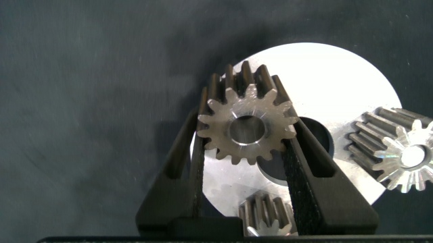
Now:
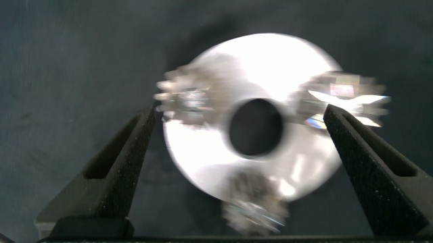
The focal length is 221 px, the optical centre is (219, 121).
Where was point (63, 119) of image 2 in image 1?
[69, 122]
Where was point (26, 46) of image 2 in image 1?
[37, 35]
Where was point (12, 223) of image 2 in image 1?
out of view
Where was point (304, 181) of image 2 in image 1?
hidden
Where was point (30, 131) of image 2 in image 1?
[31, 130]
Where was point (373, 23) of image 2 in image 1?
out of view
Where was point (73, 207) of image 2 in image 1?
on the gripper
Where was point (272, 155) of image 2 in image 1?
hidden
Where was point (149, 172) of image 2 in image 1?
hidden
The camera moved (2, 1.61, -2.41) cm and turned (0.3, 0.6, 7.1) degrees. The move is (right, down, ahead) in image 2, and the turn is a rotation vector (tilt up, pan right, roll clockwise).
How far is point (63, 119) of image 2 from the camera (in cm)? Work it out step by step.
Match in image 1: (69, 122)
Lens distortion: small
Corrected for the turn = (69, 122) rotated by (-0.3, -0.6, -7.1) degrees = (67, 142)
Shift in y = 142 - 119 = 23 px
Pixels from centre = 142 - 121 = 21 px
Depth = (focal length * move down - pixels from centre * move ahead) / shift = (221 * 1.61 - 21 * (-2.41)) / 23 = (355.81 - (-50.61)) / 23 = 406.42 / 23 = 17.7 cm
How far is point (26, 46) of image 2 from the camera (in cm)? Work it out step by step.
Match in image 1: (37, 35)
Lens distortion: small
Corrected for the turn = (37, 35) rotated by (-0.3, -0.6, -7.1) degrees = (24, 59)
Shift in y = 59 - 46 = 13 px
Pixels from centre = 59 - 121 = -62 px
Depth = (focal length * move down - pixels from centre * move ahead) / shift = (221 * 1.61 - (-62) * (-2.41)) / 13 = (355.81 - 149.42) / 13 = 206.39 / 13 = 15.9 cm
